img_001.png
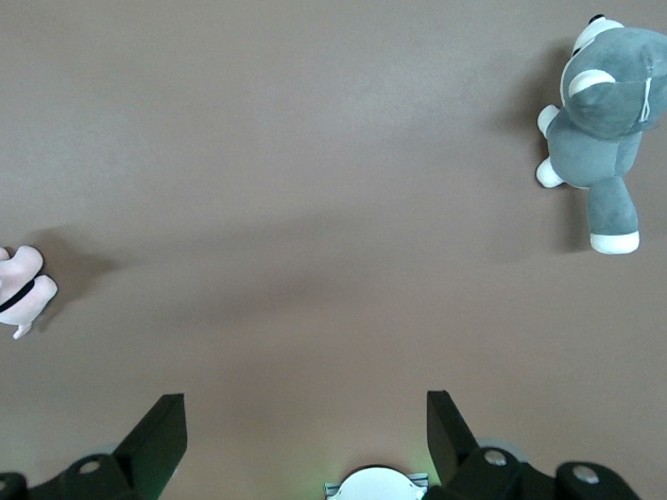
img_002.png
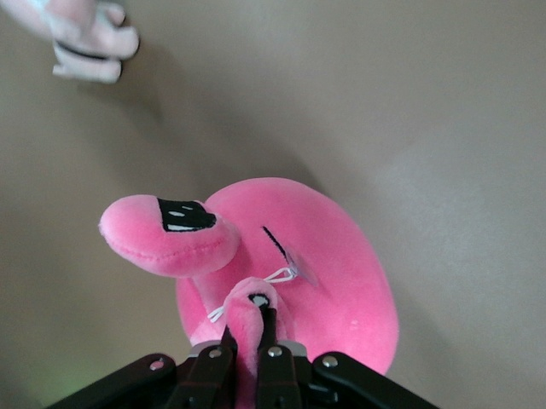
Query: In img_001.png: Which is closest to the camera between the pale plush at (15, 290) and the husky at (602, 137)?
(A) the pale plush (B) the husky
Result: B
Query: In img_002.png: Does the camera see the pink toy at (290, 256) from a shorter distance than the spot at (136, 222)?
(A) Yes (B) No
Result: B
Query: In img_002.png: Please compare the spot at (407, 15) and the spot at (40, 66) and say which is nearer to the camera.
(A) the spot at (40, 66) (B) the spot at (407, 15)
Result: B
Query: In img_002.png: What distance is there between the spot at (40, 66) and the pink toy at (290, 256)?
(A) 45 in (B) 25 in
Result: B
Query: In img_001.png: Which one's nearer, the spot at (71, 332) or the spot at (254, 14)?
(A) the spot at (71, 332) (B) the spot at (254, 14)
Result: B
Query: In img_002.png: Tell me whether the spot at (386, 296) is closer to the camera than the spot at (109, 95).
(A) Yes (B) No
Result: A
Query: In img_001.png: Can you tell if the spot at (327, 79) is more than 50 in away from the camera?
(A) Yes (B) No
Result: B
